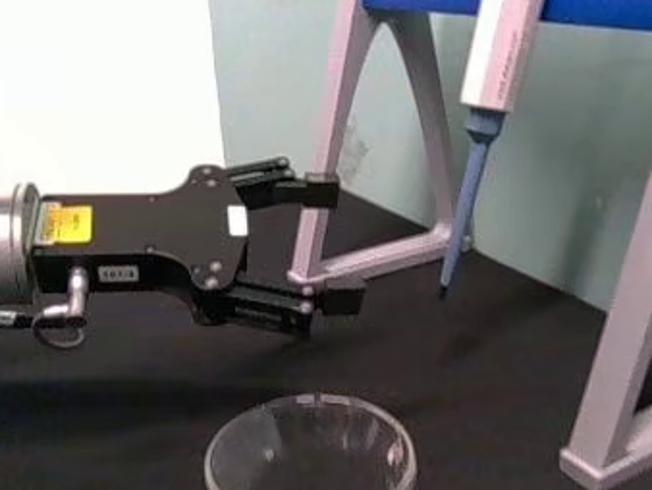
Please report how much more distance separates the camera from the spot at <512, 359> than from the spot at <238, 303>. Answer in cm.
14.8

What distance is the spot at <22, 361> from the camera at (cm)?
50.4

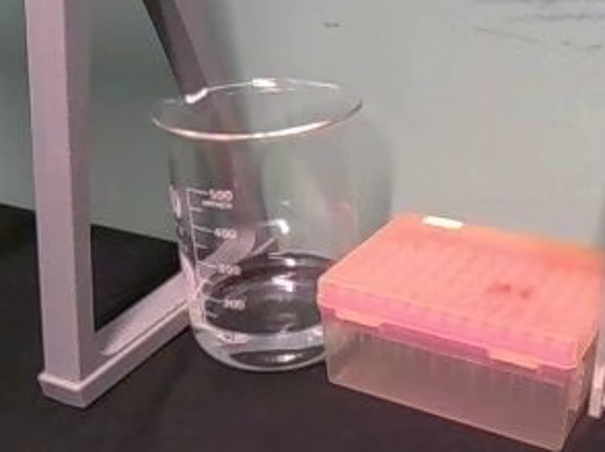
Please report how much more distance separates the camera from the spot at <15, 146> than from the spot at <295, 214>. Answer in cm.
22.7

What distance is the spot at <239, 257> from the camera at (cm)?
35.8

